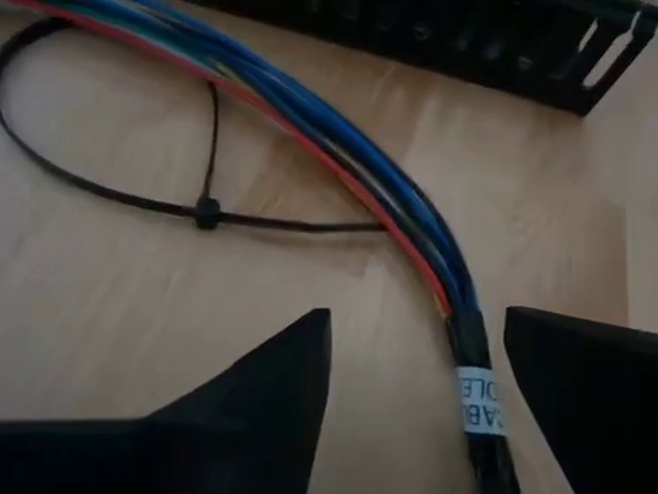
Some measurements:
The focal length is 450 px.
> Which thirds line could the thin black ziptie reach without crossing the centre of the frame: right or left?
left
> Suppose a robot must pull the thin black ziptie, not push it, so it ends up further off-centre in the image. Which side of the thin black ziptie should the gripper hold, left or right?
left
